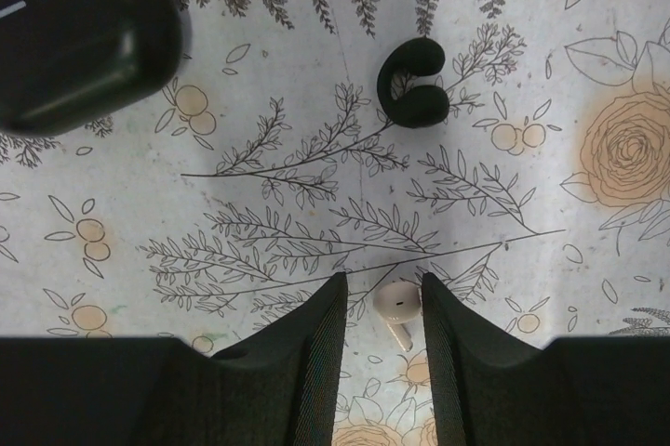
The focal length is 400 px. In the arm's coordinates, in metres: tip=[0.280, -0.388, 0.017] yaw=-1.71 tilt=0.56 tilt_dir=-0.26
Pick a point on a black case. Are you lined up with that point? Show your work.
Black case: pixel (87, 51)
Where the gripper would land: (385, 272)
Error right in the picture ≈ -0.080 m
Error up in the picture ≈ 0.076 m
Picture right, in the arm's axes = (cos(yaw), sin(yaw)) = (cos(-1.71), sin(-1.71)) = (-0.139, -0.990)
Picture up, in the arm's axes = (-sin(yaw), cos(yaw)) = (0.990, -0.139)
Move = error right · picture right + error up · picture up = -0.080 · (-0.139, -0.990) + 0.076 · (0.990, -0.139) = (0.086, 0.069) m
New position = tip + move = (0.280, -0.388) + (0.086, 0.069) = (0.366, -0.319) m
Length of the move = √(0.086² + 0.069²) = 0.110 m
Lined up (within 0.02 m)? 0.110 ≥ 0.02, so no
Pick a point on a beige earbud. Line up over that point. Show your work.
Beige earbud: pixel (396, 301)
Where the gripper would land: (385, 272)
Error right in the picture ≈ 0.005 m
Error up in the picture ≈ -0.011 m
Picture right, in the arm's axes = (cos(yaw), sin(yaw)) = (cos(-1.71), sin(-1.71)) = (-0.139, -0.990)
Picture up, in the arm's axes = (-sin(yaw), cos(yaw)) = (0.990, -0.139)
Move = error right · picture right + error up · picture up = 0.005 · (-0.139, -0.990) + (-0.011) · (0.990, -0.139) = (-0.012, -0.003) m
New position = tip + move = (0.280, -0.388) + (-0.012, -0.003) = (0.268, -0.391) m
Length of the move = √((-0.012)² + (-0.003)²) = 0.012 m
Lined up already (within 0.02 m)? 0.012 < 0.02, so yes
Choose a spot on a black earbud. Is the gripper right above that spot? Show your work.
Black earbud: pixel (418, 111)
Where the gripper would land: (385, 272)
Error right in the picture ≈ 0.010 m
Error up in the picture ≈ 0.060 m
Picture right, in the arm's axes = (cos(yaw), sin(yaw)) = (cos(-1.71), sin(-1.71)) = (-0.139, -0.990)
Picture up, in the arm's axes = (-sin(yaw), cos(yaw)) = (0.990, -0.139)
Move = error right · picture right + error up · picture up = 0.010 · (-0.139, -0.990) + 0.060 · (0.990, -0.139) = (0.058, -0.018) m
New position = tip + move = (0.280, -0.388) + (0.058, -0.018) = (0.338, -0.406) m
Length of the move = √(0.058² + (-0.018)²) = 0.061 m
Lined up (within 0.02 m)? 0.061 ≥ 0.02, so no
